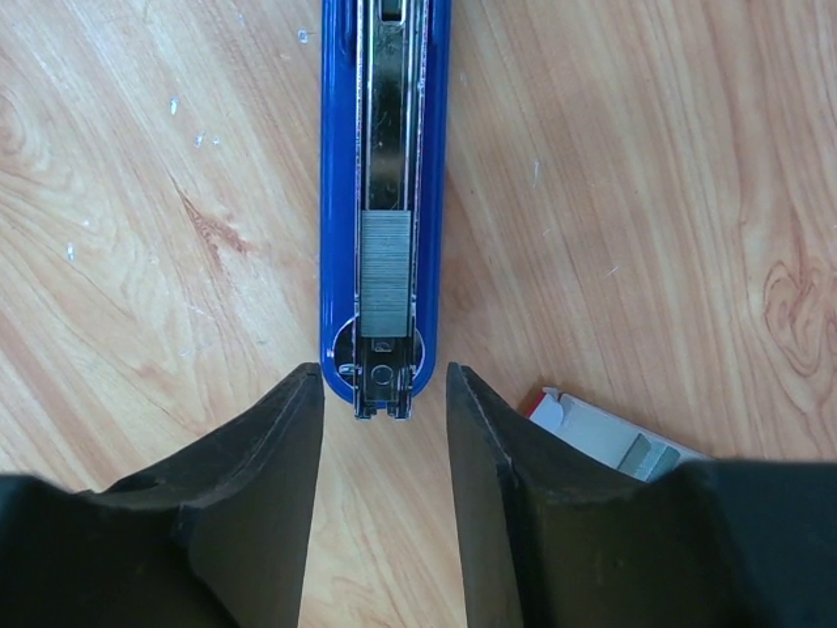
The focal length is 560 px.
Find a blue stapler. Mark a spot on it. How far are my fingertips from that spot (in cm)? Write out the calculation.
Where the fingertips would meet: pixel (361, 379), depth ≈ 14.9 cm
Blue stapler: pixel (387, 35), depth ≈ 12.6 cm
Forward = object depth − fingertip depth = 12.6 − 14.9 = -2.3 cm
Right of the fingertips ≈ 0.7 cm
Down from the fingertips ≈ -8.0 cm
Total distance = √(forward² + right² + down²) = √((-2.3)² + 0.7² + (-8.0)²) = 8.4 cm
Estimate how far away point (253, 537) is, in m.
0.07
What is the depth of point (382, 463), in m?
0.20
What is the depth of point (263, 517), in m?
0.08
